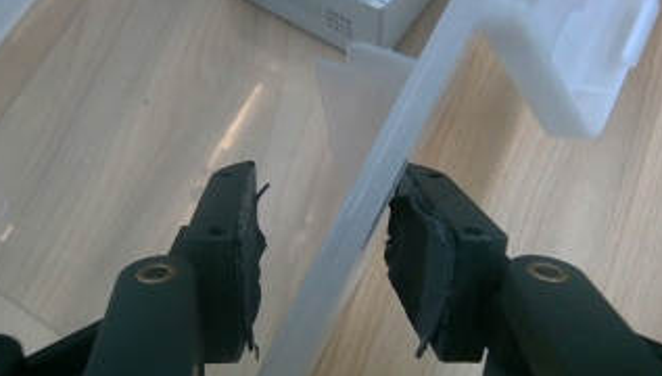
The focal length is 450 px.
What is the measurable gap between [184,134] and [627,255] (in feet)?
0.553

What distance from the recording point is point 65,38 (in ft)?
0.678

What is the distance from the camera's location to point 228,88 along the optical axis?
0.191 metres

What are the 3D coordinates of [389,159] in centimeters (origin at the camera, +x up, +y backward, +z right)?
(0.5, -7.7, 1.0)

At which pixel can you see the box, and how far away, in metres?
[356,222], 0.078 metres

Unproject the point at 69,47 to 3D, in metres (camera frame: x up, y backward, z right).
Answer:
(0.066, -0.205, -0.122)

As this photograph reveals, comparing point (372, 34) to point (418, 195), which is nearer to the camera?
point (418, 195)

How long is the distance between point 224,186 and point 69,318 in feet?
0.367

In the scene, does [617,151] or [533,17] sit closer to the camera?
[533,17]

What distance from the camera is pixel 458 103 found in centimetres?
18.2

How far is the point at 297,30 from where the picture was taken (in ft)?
0.649

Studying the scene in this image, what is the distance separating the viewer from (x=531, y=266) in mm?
78

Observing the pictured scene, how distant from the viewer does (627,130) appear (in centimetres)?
17.3

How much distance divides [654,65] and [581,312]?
0.509ft

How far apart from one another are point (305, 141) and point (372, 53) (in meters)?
0.042

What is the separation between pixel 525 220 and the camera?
0.164 metres

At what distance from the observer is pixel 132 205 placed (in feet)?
0.579

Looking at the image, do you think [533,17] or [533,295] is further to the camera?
[533,17]
